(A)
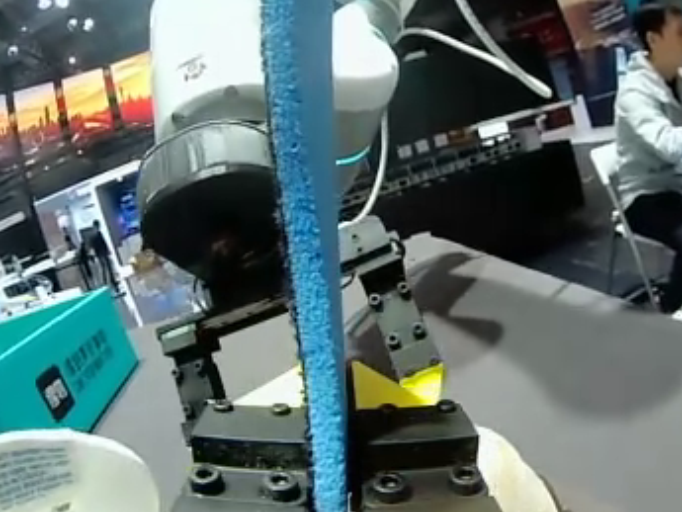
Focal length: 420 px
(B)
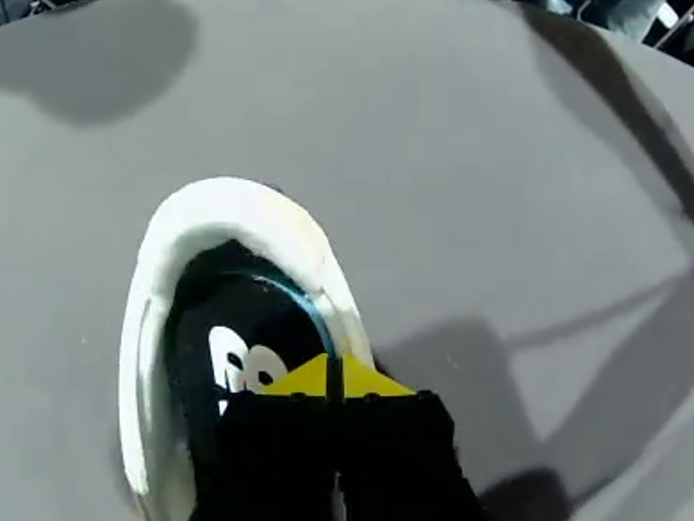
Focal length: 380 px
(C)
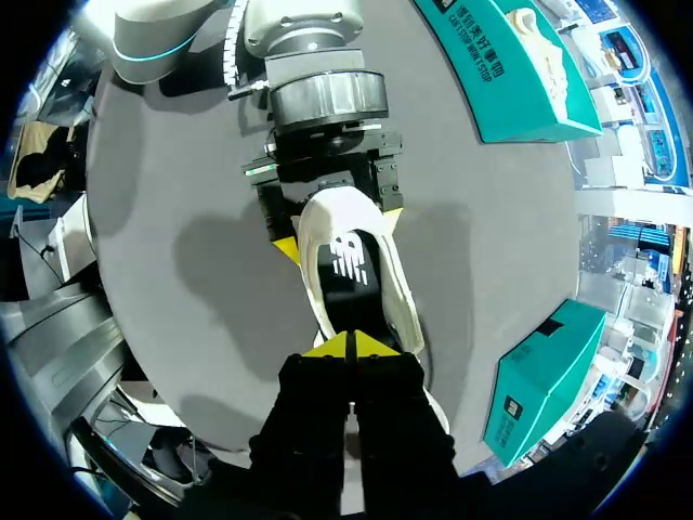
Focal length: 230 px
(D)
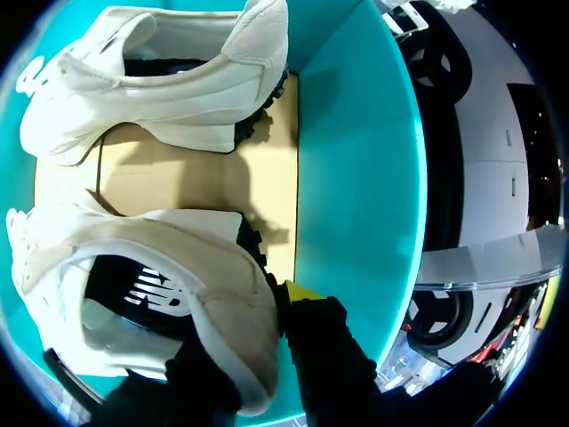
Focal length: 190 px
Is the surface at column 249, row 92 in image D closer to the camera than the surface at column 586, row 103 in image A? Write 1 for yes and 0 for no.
1
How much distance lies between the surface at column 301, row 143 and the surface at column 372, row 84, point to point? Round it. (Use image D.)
Roughly 0.1 metres.
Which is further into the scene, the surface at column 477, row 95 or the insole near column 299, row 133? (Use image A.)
The surface at column 477, row 95.
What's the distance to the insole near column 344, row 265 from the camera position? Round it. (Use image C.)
Roughly 0.2 metres.
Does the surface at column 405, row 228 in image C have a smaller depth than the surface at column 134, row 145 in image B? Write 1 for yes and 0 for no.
0
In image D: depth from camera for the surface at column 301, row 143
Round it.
Roughly 0.2 metres.
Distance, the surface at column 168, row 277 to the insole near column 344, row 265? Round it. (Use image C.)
Roughly 0.2 metres.
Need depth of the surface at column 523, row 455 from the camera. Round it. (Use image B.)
Roughly 0.2 metres.
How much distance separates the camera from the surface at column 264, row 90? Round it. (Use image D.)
Roughly 0.1 metres.
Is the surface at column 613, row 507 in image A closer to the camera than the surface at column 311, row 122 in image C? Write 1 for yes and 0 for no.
0
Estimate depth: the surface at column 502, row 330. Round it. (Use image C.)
Roughly 0.3 metres.
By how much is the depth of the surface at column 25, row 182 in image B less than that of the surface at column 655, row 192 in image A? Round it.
1.0 metres.
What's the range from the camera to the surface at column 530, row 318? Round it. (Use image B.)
Roughly 0.2 metres.
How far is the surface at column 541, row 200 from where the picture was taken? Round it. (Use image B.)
Roughly 0.2 metres.
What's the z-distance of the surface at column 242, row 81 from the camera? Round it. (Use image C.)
Roughly 0.2 metres.
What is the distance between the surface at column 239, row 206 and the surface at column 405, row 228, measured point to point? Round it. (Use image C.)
Roughly 0.2 metres.
